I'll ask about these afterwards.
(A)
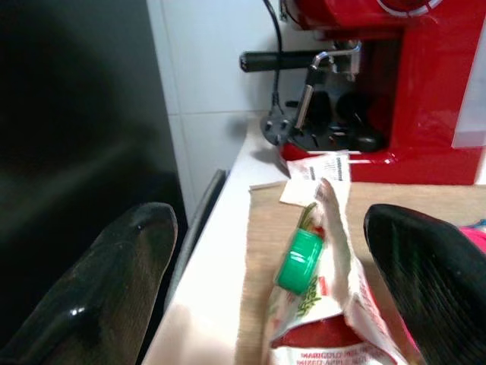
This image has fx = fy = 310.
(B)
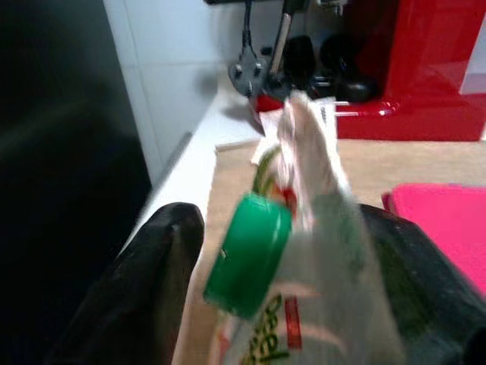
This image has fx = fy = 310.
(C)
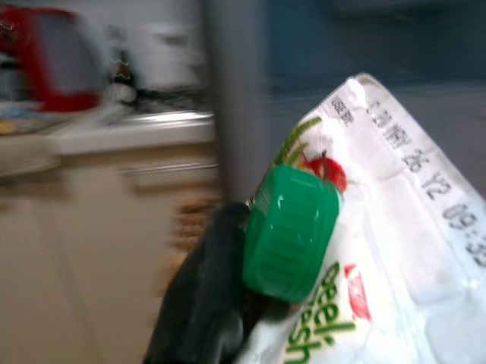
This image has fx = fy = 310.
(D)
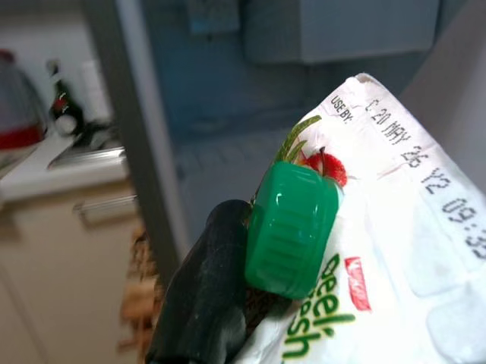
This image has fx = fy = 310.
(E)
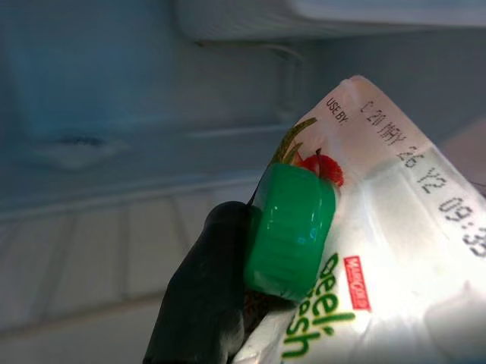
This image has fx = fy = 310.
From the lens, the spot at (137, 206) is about 21.4 cm away.
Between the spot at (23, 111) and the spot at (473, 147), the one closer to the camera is the spot at (473, 147).
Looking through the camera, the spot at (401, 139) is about 6.4 cm away.
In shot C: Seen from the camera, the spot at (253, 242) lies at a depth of 6.2 cm.
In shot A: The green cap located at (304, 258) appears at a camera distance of 14.6 cm.
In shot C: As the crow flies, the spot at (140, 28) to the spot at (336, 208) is 111.1 cm.
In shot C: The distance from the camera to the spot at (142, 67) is 100.9 cm.
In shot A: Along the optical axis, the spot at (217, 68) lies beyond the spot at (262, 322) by 30.5 cm.
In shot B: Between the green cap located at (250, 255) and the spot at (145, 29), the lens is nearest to the green cap located at (250, 255).
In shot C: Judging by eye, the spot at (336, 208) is 6.3 cm from the camera.
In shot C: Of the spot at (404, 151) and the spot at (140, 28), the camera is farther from the spot at (140, 28).
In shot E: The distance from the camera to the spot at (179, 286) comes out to 6.1 cm.
